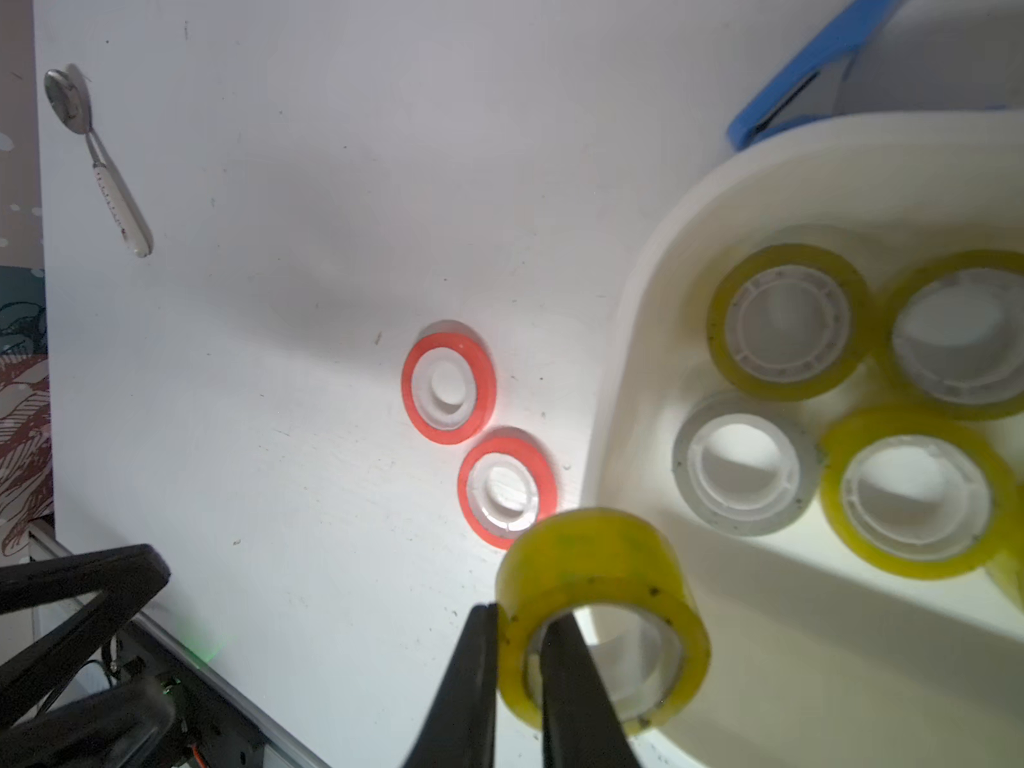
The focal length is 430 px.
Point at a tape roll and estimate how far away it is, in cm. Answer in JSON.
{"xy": [934, 532], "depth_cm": 13.8}
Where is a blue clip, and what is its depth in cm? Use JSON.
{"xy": [815, 73], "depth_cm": 13.4}
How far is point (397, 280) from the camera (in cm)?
23.4
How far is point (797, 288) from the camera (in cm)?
14.6
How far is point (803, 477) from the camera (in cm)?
14.6
